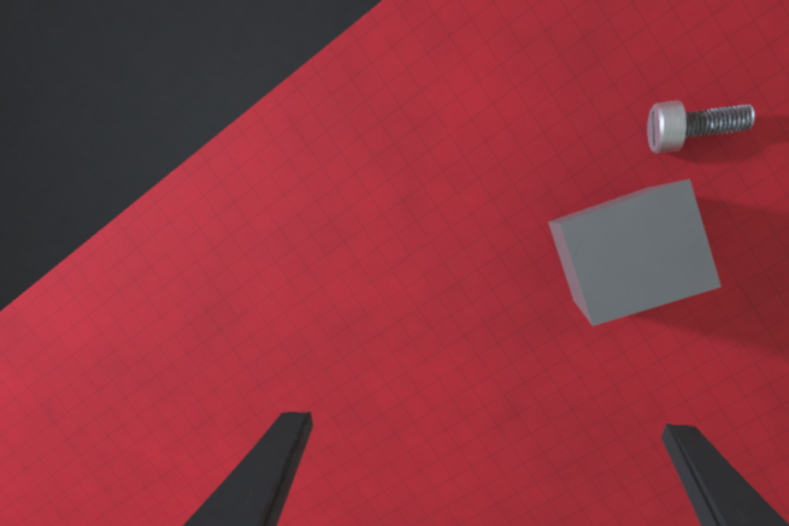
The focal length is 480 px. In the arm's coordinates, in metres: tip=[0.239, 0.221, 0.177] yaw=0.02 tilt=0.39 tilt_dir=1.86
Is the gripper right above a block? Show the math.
Block: at (635, 252)
Going straight down, the gripper lands at: (498, 321)
Gap right in the image ≈ 0.053 m
Gap up in the image ≈ 0.045 m
Image right, in the arm's axes = (cos(yaw), sin(yaw)) = (cos(0.02), sin(0.02)) = (1.000, 0.020)
Image up, in the arm's axes = (-sin(yaw), cos(yaw)) = (-0.020, 1.000)
Move = gap right × image right + gap up × image up = 0.053 × (1.000, 0.020) + 0.045 × (-0.020, 1.000) = (0.052, 0.046) m
New position = tip + move = (0.239, 0.221) + (0.052, 0.046) = (0.291, 0.267) m
Distance to move = √(0.052² + 0.046²) = 0.069 m
Lined up (within 0.02 m)? 0.069 ≥ 0.02, so no
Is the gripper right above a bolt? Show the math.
Bolt: at (683, 124)
Going straight down, the gripper lands at: (498, 321)
Gap right in the image ≈ 0.078 m
Gap up in the image ≈ 0.100 m
Image right, in the arm's axes = (cos(yaw), sin(yaw)) = (cos(0.02), sin(0.02)) = (1.000, 0.020)
Image up, in the arm's axes = (-sin(yaw), cos(yaw)) = (-0.020, 1.000)
Move = gap right × image right + gap up × image up = 0.078 × (1.000, 0.020) + 0.100 × (-0.020, 1.000) = (0.076, 0.102) m
New position = tip + move = (0.239, 0.221) + (0.076, 0.102) = (0.315, 0.323) m
Distance to move = √(0.076² + 0.102²) = 0.127 m
Lined up (within 0.02 m)? 0.127 ≥ 0.02, so no
